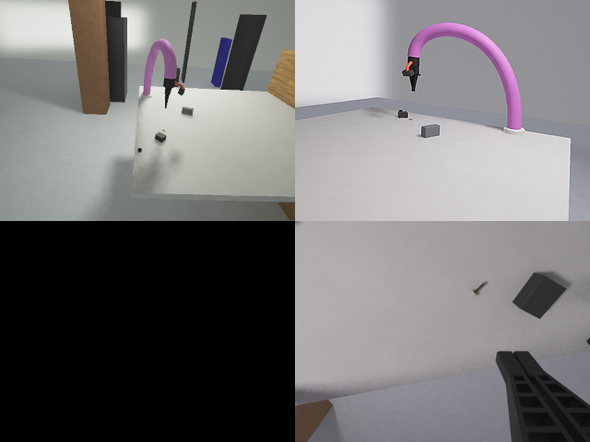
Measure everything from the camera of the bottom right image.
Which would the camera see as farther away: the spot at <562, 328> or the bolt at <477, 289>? spot at <562, 328>
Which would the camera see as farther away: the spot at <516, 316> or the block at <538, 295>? spot at <516, 316>
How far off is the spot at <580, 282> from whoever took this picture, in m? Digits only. 0.214
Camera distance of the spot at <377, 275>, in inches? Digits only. 8.5
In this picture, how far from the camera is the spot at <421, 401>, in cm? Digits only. 148.2
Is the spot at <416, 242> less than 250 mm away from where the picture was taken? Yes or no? Yes
